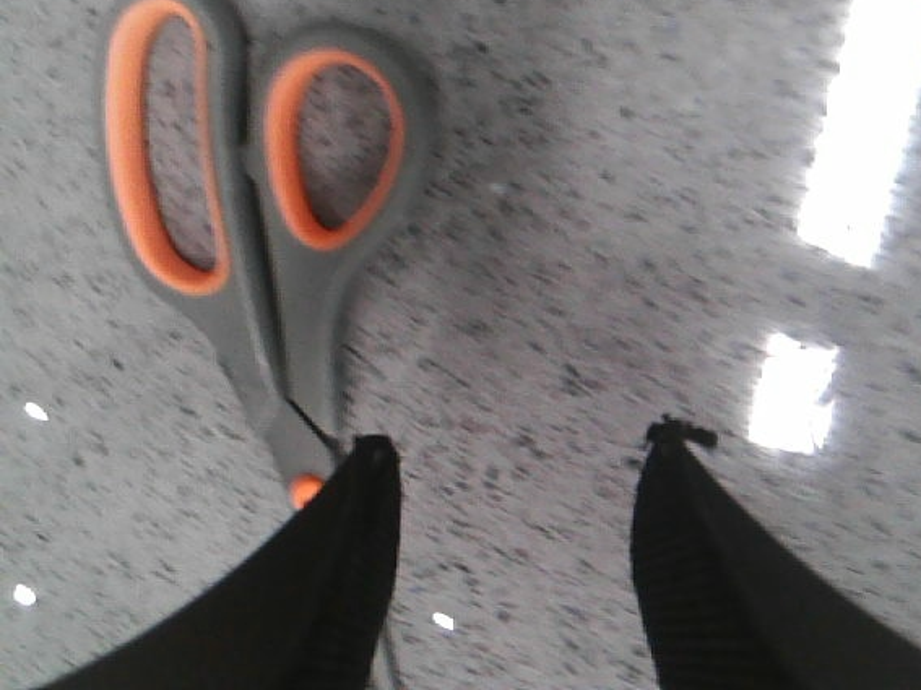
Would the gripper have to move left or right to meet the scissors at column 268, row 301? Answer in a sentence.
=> To line up with the scissors at column 268, row 301, the gripper must shift left.
